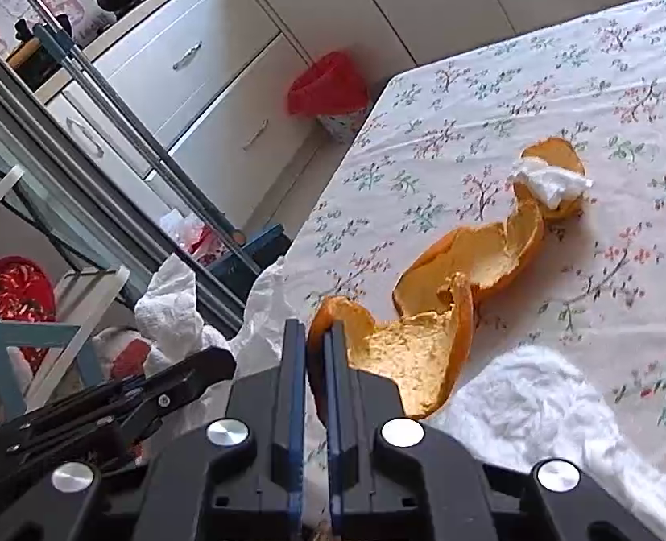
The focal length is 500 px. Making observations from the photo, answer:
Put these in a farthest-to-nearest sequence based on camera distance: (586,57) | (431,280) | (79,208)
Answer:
(79,208)
(586,57)
(431,280)

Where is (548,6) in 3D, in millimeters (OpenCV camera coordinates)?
(607, -707, 1130)

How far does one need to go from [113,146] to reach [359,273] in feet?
3.43

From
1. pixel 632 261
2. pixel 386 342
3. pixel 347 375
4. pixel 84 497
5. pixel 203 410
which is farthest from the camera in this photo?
pixel 632 261

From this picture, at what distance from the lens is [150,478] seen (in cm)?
7.1

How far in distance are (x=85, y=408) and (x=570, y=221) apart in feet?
0.98

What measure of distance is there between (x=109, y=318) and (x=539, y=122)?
58.1 cm

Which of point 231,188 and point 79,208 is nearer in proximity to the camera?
point 79,208

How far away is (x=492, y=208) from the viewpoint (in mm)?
342

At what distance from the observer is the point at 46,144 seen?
0.61 meters

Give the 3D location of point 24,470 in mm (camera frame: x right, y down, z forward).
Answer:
(-106, 74, 139)

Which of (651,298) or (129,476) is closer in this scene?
(129,476)

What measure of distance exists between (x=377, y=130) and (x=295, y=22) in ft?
4.08

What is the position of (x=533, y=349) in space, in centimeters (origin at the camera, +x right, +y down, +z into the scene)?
(10.5, 4.3, 24.4)

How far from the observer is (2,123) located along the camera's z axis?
0.57 m

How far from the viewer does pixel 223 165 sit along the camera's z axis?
143.3 centimetres

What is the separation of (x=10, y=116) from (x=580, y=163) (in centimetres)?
70.7

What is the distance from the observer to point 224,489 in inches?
2.96

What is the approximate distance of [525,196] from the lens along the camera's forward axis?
0.969ft

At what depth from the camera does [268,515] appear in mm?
71

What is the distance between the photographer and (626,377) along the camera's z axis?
199mm

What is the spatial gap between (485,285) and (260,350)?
0.19 metres

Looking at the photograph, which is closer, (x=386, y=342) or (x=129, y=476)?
(x=129, y=476)
